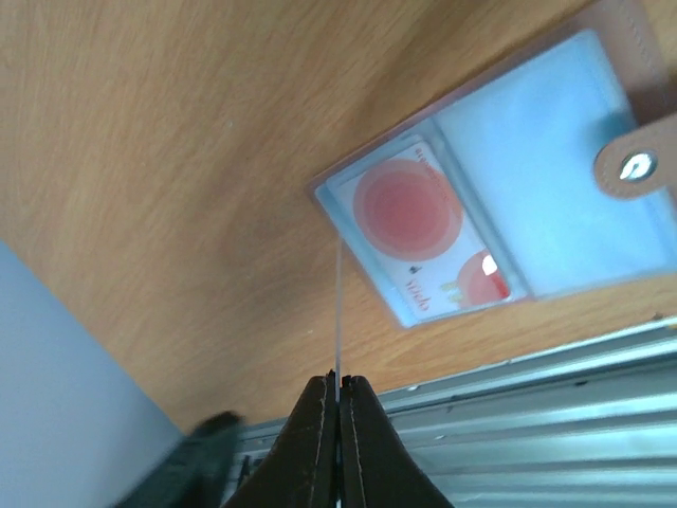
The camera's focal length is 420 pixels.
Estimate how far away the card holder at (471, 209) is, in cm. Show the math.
Physical size ≈ 9.9 cm
Opposite edges: (465, 84), (590, 287)
Size in pixels = √((590 − 465)² + (287 − 84)²) = 238 px
Distance from the camera = focal length × physical size ÷ size in pixels = 420 × 9.9 ÷ 238 = 17.5 cm
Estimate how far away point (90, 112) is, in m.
0.299
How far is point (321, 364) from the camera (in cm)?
31.9
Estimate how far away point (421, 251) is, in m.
0.206
